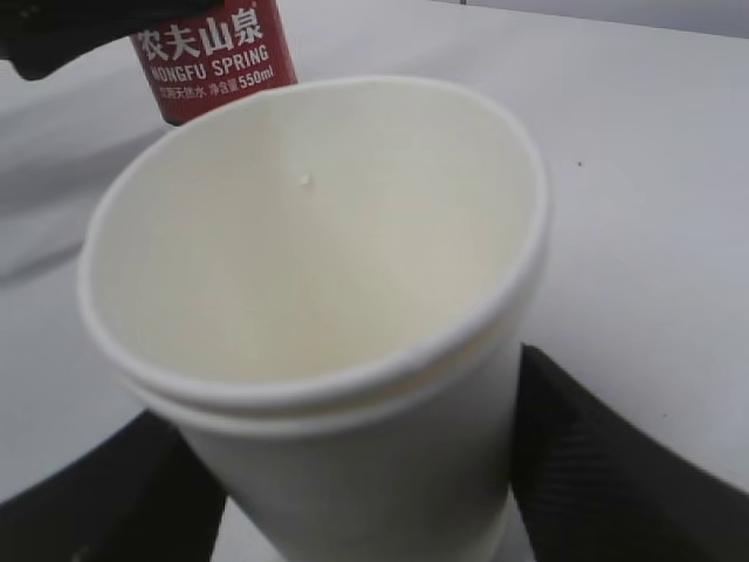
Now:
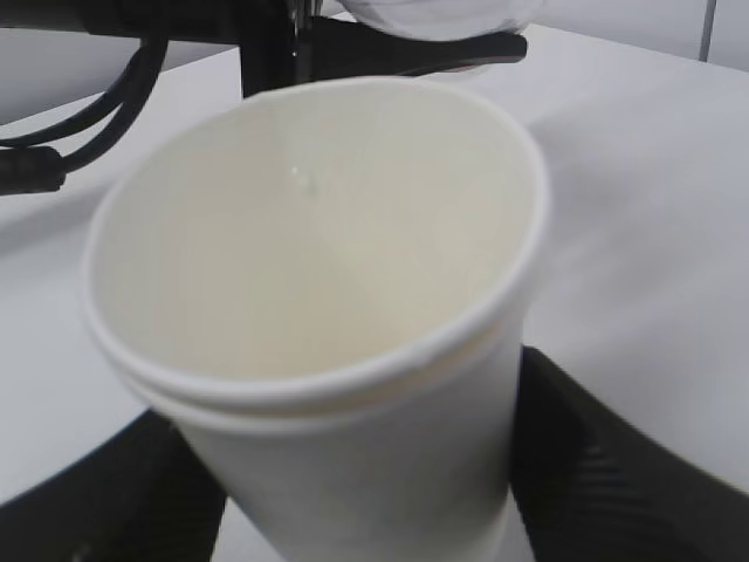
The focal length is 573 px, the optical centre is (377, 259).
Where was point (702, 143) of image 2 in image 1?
[449, 67]
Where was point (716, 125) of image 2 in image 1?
[461, 54]
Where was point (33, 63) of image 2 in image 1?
out of view
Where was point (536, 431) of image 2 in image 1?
on the gripper
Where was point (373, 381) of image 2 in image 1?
moved
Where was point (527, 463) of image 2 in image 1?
on the gripper
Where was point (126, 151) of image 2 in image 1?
out of view
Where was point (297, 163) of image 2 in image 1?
moved
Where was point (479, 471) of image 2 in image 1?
on the gripper
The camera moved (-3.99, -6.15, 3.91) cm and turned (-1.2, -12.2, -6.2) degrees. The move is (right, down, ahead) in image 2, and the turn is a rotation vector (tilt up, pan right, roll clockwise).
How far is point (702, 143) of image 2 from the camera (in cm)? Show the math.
In image 1: (449, 67)
Lens distortion: small
Without the rotation = (449, 67) rotated by (1.2, 12.2, 6.2) degrees = (602, 59)
Shift in x = 602 - 702 = -100 px
Pixels from centre = 602 - 377 = 225 px
Depth = (focal length × move right - pixels from centre × move ahead) / shift = (573 × (-3.99) - 225 × 3.91) / (-100) = (-2286.27 - 879.75) / (-100) = -3166.02 / (-100) = 31.7 cm
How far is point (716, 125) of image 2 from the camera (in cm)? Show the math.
In image 1: (461, 54)
Lens distortion: small
Without the rotation = (461, 54) rotated by (1.2, 12.2, 6.2) degrees = (617, 45)
Shift in x = 617 - 716 = -99 px
Pixels from centre = 617 - 377 = 240 px
Depth = (focal length × move right - pixels from centre × move ahead) / shift = (573 × (-3.99) - 240 × 3.91) / (-99) = (-2286.27 - 938.4) / (-99) = -3224.67 / (-99) = 32.6 cm
